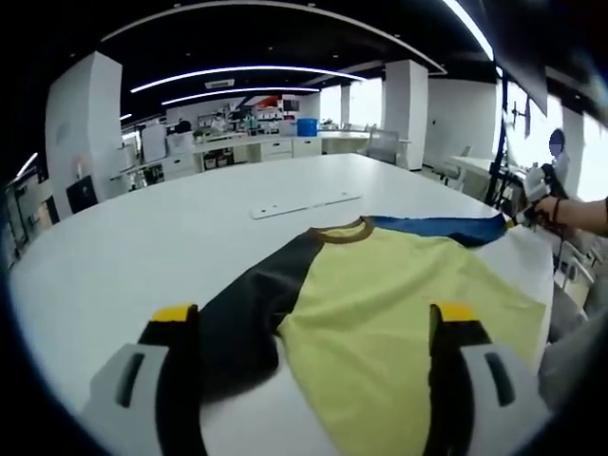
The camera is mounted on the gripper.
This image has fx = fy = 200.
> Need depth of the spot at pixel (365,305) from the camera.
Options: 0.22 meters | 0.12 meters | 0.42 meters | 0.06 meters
0.22 meters
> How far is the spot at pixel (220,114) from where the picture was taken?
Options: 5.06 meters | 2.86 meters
5.06 meters
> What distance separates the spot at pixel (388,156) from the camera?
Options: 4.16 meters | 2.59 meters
2.59 meters
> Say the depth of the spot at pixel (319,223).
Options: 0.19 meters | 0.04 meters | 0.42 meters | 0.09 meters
0.42 meters
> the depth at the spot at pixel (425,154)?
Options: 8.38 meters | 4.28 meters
4.28 meters
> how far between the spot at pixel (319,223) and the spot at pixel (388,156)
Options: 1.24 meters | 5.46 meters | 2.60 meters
2.60 meters
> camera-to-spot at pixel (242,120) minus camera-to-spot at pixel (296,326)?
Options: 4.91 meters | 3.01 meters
4.91 meters
